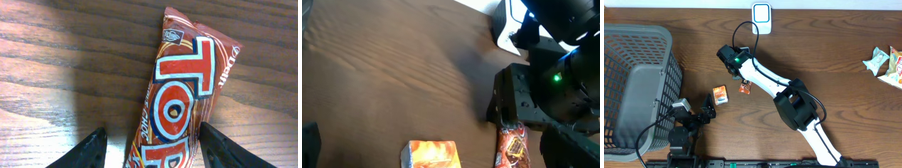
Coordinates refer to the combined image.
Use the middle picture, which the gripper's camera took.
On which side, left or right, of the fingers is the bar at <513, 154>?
Right
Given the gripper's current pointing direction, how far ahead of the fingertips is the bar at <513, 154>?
125 millimetres
